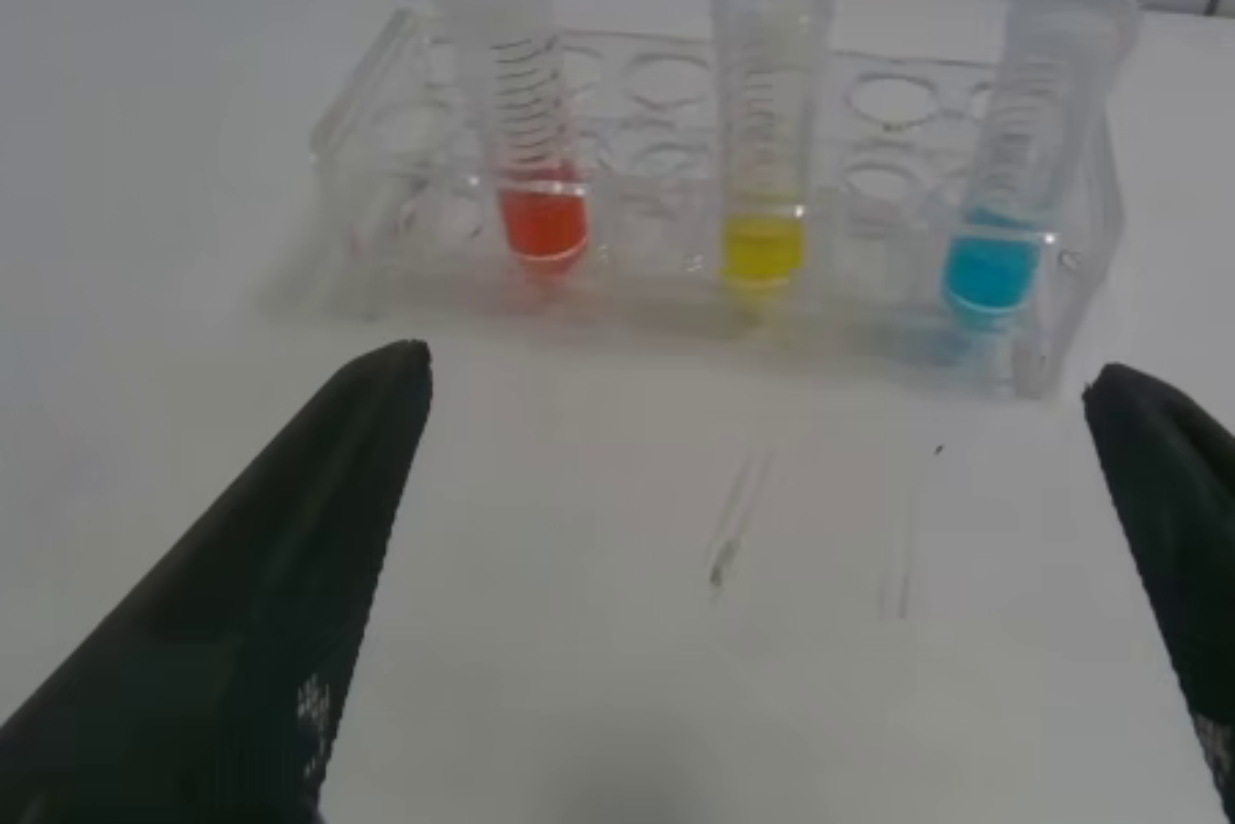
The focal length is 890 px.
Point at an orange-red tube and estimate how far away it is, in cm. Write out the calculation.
Location: (518, 110)
Edge pixels: (466, 119), (568, 98)
Size in the image = sqrt((568 - 466)^2 + (119 - 98)^2) = 104 px
Real size: about 3.0 cm
Distance = focal length * real size / size in the image = 890 * 3.0 / 104 = 25.7 cm
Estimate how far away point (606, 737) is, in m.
0.232
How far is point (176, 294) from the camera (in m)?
0.329
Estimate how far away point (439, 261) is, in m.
0.336
